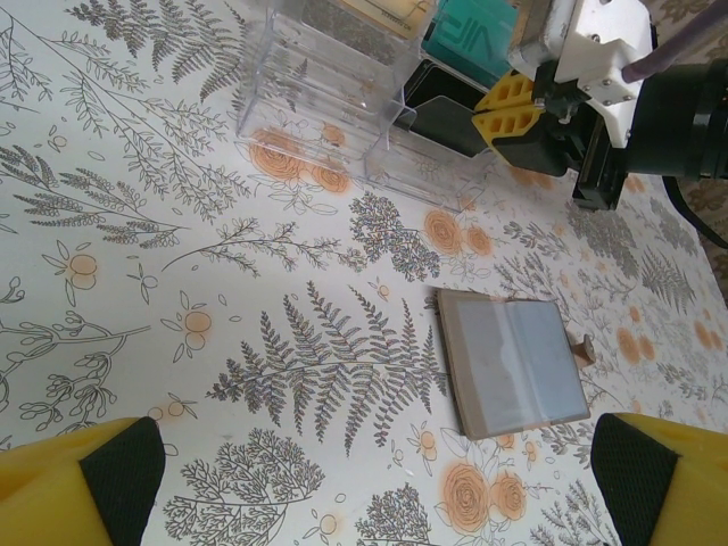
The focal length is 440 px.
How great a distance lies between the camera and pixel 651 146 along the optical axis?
230 millimetres

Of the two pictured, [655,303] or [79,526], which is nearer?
[79,526]

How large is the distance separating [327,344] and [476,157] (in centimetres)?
20.9

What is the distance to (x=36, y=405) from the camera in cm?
17.6

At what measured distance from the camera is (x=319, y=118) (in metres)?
0.331

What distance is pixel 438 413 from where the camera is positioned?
0.288m

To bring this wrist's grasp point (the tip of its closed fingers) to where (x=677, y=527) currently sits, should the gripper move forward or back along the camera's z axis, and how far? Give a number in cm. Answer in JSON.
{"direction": "back", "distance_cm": 2.5}

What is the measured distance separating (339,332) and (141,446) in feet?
0.608

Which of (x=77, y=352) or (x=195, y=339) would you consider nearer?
(x=77, y=352)

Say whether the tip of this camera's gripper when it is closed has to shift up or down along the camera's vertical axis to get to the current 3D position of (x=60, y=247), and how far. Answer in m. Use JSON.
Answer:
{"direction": "up", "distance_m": 0.047}

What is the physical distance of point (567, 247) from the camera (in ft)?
1.543

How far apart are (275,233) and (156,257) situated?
71 mm

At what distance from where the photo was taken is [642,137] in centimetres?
23.0

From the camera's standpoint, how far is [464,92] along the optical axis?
31.7cm

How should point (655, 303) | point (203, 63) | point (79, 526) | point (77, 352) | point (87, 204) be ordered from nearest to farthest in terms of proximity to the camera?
point (79, 526), point (77, 352), point (87, 204), point (203, 63), point (655, 303)

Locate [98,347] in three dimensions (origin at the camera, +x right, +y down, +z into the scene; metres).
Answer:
(-0.120, 0.033, 0.195)

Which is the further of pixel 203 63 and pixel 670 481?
pixel 203 63

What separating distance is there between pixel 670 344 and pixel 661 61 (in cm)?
45.6

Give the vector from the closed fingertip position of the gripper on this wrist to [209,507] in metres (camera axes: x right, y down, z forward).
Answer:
(-0.072, 0.070, 0.102)

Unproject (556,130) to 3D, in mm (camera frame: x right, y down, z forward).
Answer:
(106, -81, 248)

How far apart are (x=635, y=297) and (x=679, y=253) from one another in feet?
0.720

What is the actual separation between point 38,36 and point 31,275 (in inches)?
5.40

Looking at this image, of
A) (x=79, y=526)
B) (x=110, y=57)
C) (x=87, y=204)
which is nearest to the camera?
(x=79, y=526)

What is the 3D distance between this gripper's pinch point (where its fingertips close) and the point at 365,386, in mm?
175

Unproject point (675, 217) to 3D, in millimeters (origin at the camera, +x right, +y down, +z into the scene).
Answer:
(503, -92, 717)

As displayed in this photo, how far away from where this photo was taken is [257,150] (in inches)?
11.31

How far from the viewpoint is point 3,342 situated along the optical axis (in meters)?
0.177
